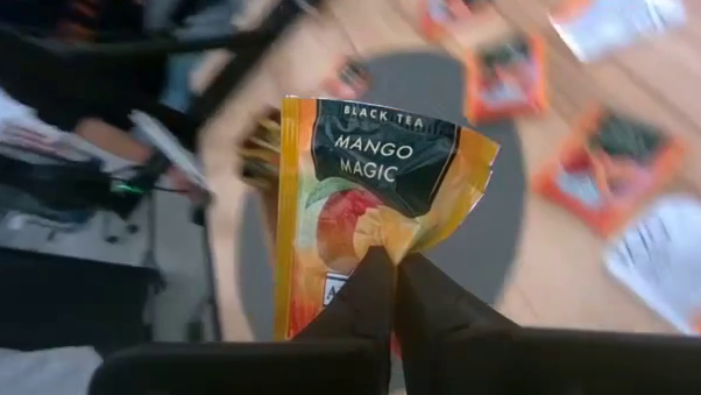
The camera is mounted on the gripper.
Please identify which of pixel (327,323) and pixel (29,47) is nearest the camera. pixel (327,323)
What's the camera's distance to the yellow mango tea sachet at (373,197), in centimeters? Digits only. 11.1
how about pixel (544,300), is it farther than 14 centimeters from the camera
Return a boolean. True
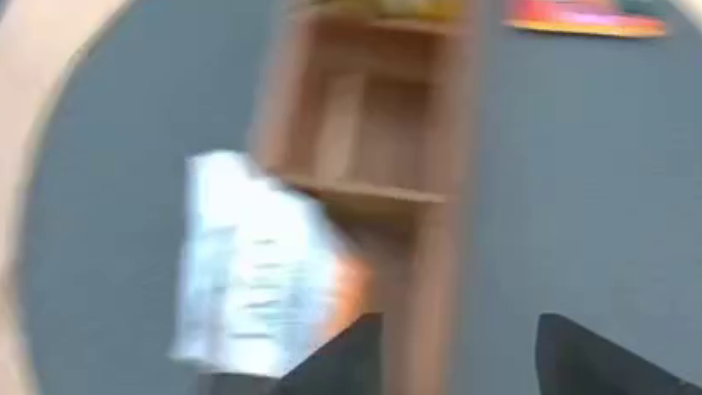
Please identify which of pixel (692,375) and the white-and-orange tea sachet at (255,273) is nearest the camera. white-and-orange tea sachet at (255,273)
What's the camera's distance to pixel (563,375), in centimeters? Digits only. 8.6
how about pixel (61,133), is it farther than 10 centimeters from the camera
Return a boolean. True
